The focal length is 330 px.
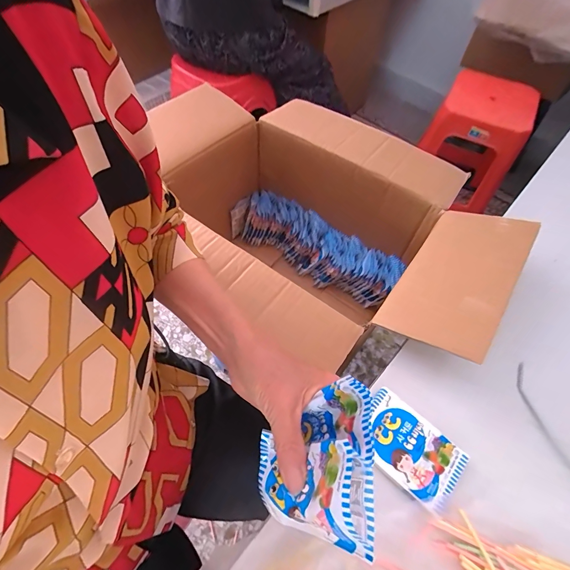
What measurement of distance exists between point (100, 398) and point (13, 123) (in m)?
0.168

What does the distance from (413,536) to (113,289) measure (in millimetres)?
330

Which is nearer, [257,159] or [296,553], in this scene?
[296,553]

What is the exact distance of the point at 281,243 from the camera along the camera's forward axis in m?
0.743

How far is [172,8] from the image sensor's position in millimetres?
851

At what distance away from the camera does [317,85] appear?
104.8 centimetres

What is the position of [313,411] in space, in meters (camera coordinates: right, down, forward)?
(0.022, 0.097, 0.250)

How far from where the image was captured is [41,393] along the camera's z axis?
0.630 ft

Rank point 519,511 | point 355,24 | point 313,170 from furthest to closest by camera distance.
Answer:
point 355,24 > point 313,170 > point 519,511

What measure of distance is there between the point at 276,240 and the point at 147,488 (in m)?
0.532

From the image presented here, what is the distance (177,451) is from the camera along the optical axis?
38.2cm

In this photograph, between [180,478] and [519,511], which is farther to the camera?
[180,478]

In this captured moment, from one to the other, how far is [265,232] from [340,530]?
61.7 centimetres

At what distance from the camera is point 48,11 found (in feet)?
0.550

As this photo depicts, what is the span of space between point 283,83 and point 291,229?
1.973 ft

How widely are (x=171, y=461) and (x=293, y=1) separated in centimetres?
113.7

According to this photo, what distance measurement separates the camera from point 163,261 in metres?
0.335

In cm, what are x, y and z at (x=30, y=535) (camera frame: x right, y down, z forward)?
(-17.4, 17.1, 22.2)

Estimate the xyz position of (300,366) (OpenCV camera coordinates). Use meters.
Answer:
(0.013, 0.068, 0.272)

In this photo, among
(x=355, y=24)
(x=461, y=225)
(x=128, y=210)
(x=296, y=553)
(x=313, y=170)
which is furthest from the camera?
(x=355, y=24)

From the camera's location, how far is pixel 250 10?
832 millimetres

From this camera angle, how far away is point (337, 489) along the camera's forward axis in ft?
0.596
